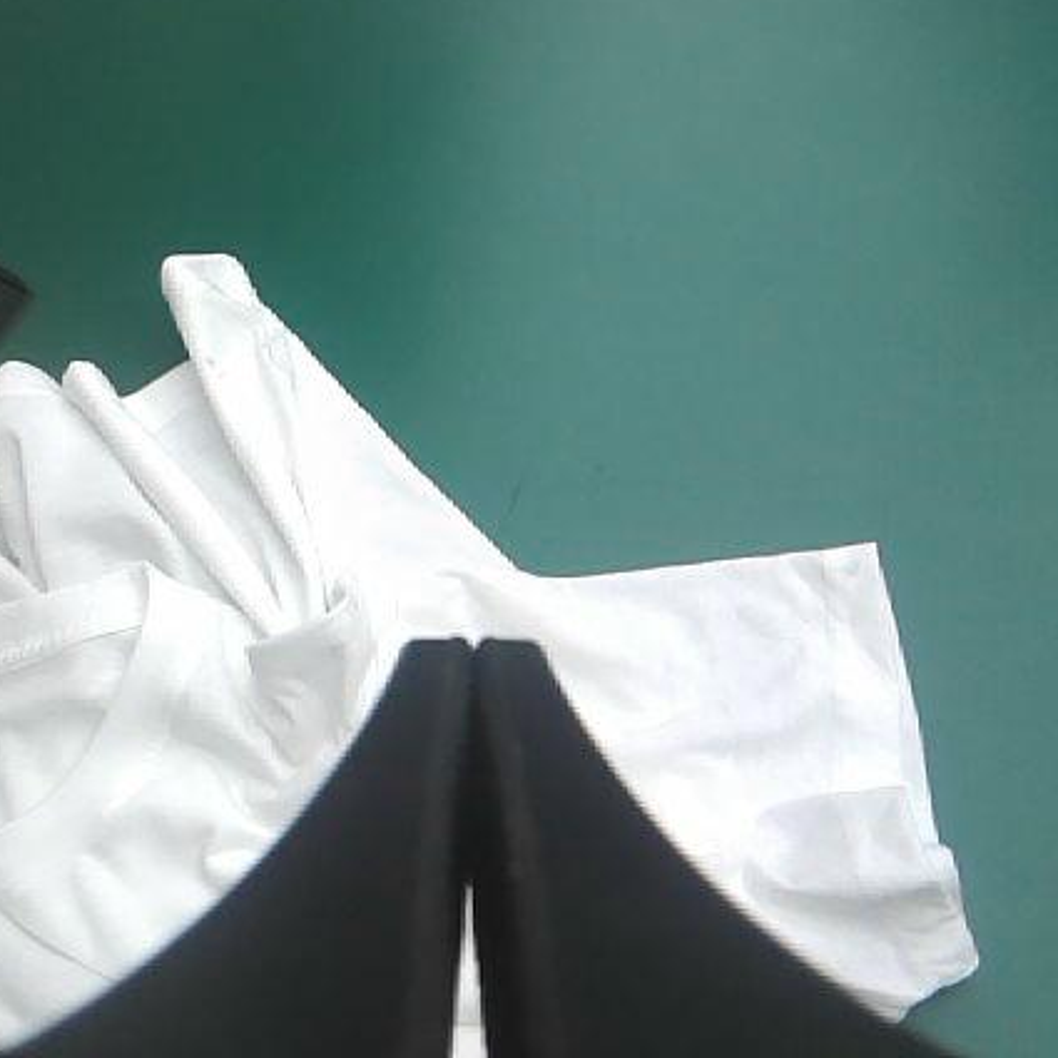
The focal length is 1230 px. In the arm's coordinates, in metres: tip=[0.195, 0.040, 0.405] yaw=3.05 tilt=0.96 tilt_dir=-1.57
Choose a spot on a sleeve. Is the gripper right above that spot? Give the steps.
Sleeve: pixel (785, 710)
Spot straight below the gripper: below the picture
Offset right in the picture ≈ 0.077 m
Offset up in the picture ≈ 0.116 m
Picture right, in the arm's axes = (cos(yaw), sin(yaw)) = (cos(3.05), sin(3.05)) = (-0.996, 0.091)
Picture up, in the arm's axes = (-sin(yaw), cos(yaw)) = (-0.091, -0.996)
Move = offset right × picture right + offset up × picture up = 0.077 × (-0.996, 0.091) + 0.116 × (-0.091, -0.996) = (-0.087, -0.109) m
Target = tip + move = (0.195, 0.040) + (-0.087, -0.109) = (0.108, -0.069) m
Distance to move = √((-0.087)² + (-0.109)²) = 0.139 m
Lined up (within 0.02 m)? 0.139 ≥ 0.02, so no
